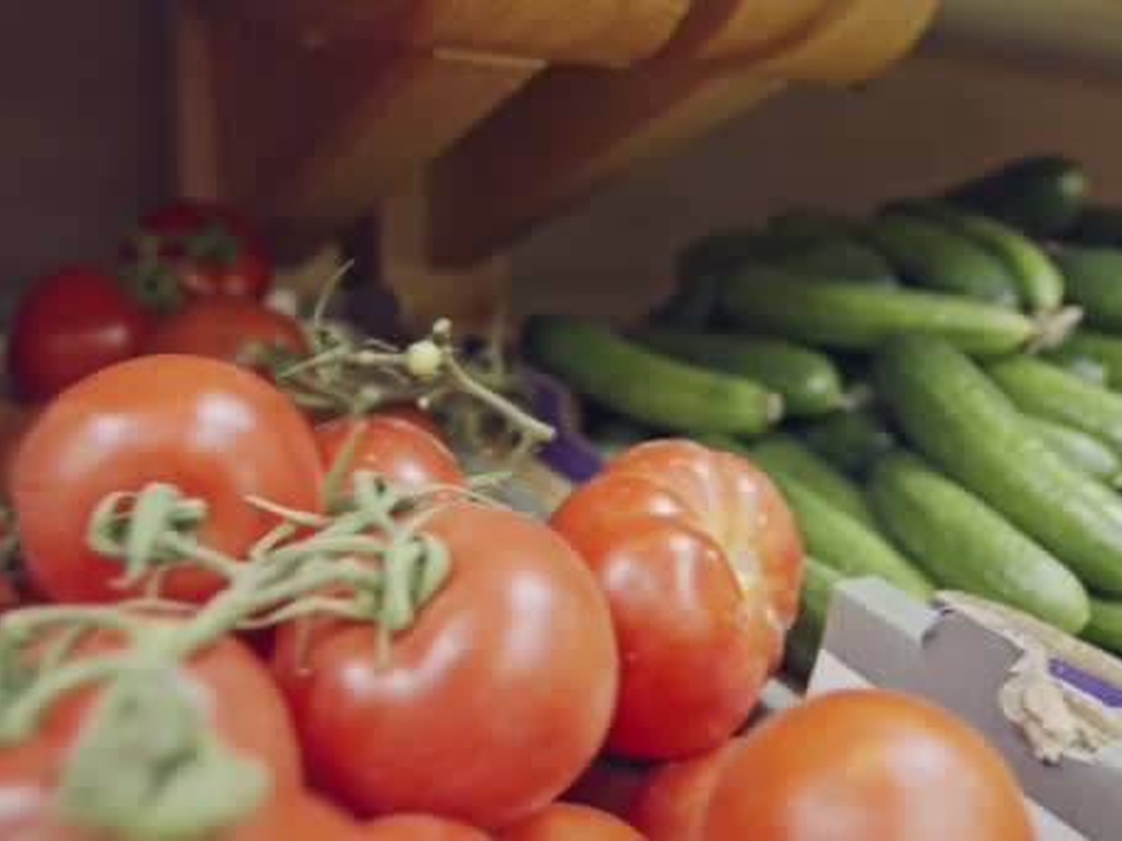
I'm trying to figure out how much farther back the point at x=1042, y=180 is than the red tomato at x=461, y=682. Any idea (inches)? Answer in a sentence.
=> The point at x=1042, y=180 sits 19.3 inches further back.
What is the distance between the red tomato at x=461, y=682 and the point at x=901, y=254, measured point to point (inches)? Tell me briefly.
=> About 18.2 inches.
What's the camera depth reading for the point at x=618, y=111 (inches)? Tell me briefly.
=> Approximately 30.0 inches.
is the point at x=901, y=254 further away than 20 inches from cam
=> yes
How far off is the point at x=262, y=443 from whoever took this picture (inches)? Answer in a sentence.
=> It's 19.1 inches away.
dist the point at x=1042, y=180 to the point at x=262, y=443 (inches)? Tell me briefly.
=> Best guess: 21.3 inches.
